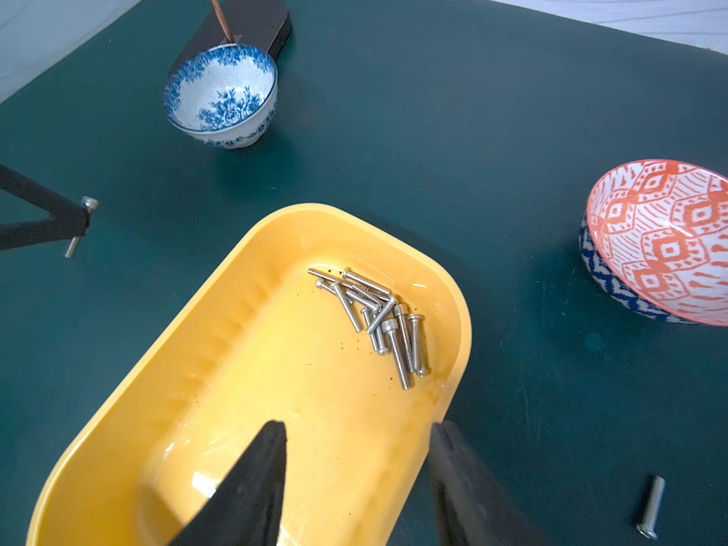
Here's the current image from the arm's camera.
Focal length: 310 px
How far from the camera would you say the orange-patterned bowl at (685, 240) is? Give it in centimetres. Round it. 25 centimetres
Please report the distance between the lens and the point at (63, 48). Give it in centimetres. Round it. 48 centimetres
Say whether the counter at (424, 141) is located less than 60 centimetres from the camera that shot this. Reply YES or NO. YES
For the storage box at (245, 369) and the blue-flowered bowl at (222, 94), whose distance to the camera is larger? The blue-flowered bowl
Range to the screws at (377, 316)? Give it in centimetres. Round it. 25 centimetres
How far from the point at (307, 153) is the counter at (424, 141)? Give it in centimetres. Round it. 13 centimetres
